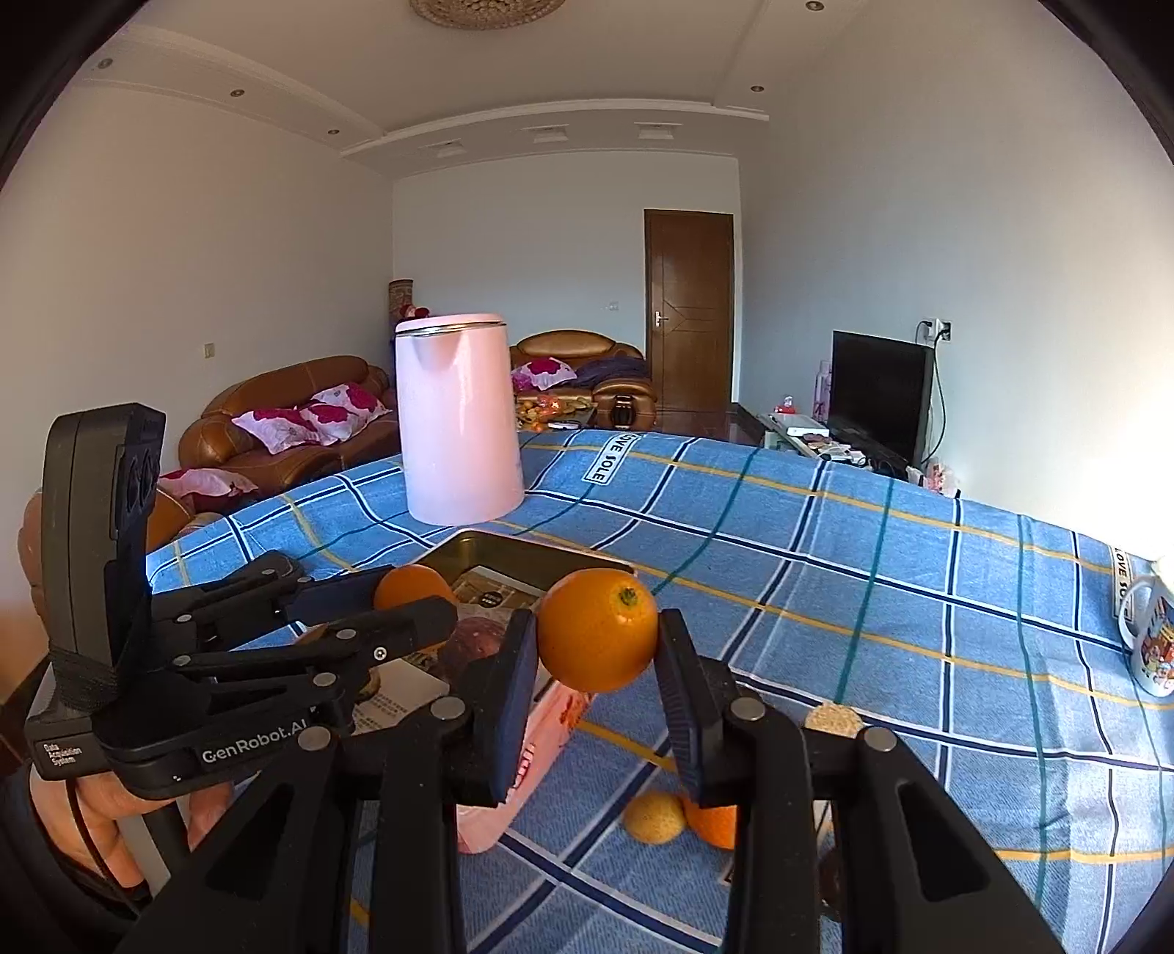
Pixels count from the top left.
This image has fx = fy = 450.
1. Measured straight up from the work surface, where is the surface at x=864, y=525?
Measured up from the work surface, the surface at x=864, y=525 is at 2.8 centimetres.
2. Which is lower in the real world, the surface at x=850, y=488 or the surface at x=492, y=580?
The one that's lower is the surface at x=492, y=580.
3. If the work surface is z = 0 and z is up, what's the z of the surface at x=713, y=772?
Relative to the work surface, the height of the surface at x=713, y=772 is 13.1 centimetres.
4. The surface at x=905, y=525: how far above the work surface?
The surface at x=905, y=525 is 3.5 centimetres above the work surface.
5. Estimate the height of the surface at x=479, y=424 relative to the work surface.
Relative to the work surface, the height of the surface at x=479, y=424 is 9.4 centimetres.
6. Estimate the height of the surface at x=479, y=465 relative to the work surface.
Relative to the work surface, the height of the surface at x=479, y=465 is 5.2 centimetres.
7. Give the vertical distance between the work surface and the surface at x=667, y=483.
Relative to the work surface, the height of the surface at x=667, y=483 is 2.3 centimetres.
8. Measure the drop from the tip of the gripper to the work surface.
To bring its tips level with the work surface, the hand must descend 11.4 centimetres.
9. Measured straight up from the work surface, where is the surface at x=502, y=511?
Relative to the work surface, the height of the surface at x=502, y=511 is 0.0 centimetres.
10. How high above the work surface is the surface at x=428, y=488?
Measured up from the work surface, the surface at x=428, y=488 is at 3.2 centimetres.
